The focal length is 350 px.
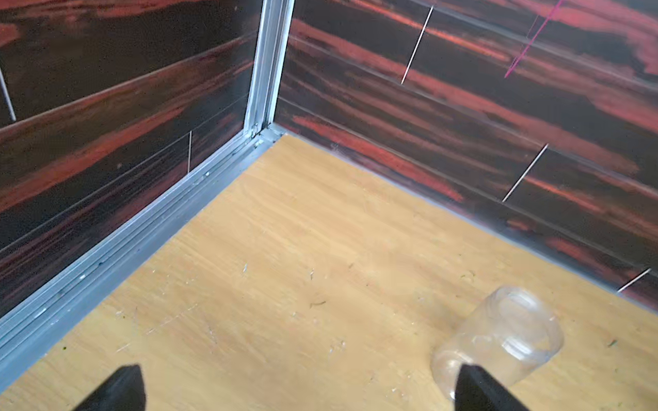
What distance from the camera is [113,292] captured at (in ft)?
1.142

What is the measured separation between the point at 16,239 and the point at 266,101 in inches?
16.69

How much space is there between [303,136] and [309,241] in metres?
0.242

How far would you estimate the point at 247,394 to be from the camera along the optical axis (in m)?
0.325

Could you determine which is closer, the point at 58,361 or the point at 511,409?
the point at 511,409

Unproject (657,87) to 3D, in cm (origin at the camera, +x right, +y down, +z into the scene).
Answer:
(38.4, -13.3, 44.8)

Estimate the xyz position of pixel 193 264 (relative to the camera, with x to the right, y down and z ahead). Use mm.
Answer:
(-161, 65, 399)

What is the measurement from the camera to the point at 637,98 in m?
0.458

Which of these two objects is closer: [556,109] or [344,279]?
[344,279]

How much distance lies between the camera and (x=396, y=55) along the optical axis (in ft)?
1.699

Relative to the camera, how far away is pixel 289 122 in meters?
0.644

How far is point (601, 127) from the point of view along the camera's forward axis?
48.8cm

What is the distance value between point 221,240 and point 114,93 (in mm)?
202

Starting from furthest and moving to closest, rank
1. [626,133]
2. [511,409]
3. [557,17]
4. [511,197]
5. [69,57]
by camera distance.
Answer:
[511,197], [626,133], [557,17], [69,57], [511,409]

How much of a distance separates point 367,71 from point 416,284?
0.305 meters

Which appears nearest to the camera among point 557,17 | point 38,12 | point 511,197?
point 38,12

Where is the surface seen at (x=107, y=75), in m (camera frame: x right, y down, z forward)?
(-0.229, -0.126, 0.329)

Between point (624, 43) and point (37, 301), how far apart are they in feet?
2.302

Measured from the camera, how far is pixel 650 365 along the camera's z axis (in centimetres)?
50.4

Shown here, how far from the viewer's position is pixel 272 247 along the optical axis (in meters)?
0.452

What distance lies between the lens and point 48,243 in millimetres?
351

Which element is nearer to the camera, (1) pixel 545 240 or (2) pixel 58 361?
(2) pixel 58 361

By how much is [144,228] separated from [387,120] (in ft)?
1.308
